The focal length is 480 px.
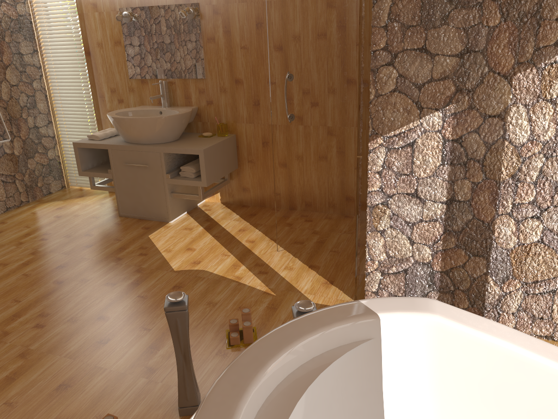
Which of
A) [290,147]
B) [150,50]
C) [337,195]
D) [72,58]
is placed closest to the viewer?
[290,147]

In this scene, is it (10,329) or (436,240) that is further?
(10,329)

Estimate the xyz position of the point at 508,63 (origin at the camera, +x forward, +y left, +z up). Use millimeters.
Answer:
(1772, -840, 535)

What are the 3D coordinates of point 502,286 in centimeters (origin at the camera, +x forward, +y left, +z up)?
(206, -96, -33)

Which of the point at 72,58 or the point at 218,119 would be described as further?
the point at 72,58

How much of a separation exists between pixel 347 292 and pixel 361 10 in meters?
1.38

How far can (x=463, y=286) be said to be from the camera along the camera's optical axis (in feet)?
6.98

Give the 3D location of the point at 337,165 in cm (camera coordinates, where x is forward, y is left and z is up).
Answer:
(301, -36, 28)

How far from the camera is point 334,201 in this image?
3083 millimetres

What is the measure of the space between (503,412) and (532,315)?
3.65 feet

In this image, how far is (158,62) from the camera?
3.72 meters

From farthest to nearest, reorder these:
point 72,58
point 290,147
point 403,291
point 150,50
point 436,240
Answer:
point 72,58
point 150,50
point 290,147
point 403,291
point 436,240

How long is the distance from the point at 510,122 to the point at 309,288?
50.7 inches

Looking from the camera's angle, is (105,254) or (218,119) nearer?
(105,254)

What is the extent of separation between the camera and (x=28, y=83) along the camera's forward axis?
400 cm

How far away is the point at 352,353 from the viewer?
111 centimetres

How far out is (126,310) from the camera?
8.10ft

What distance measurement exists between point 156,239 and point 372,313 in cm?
243

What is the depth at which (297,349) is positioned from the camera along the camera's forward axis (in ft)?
3.34

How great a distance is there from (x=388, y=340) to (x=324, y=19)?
6.77 feet

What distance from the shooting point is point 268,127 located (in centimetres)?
358

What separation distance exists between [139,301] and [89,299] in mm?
284

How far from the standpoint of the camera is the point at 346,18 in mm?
2741
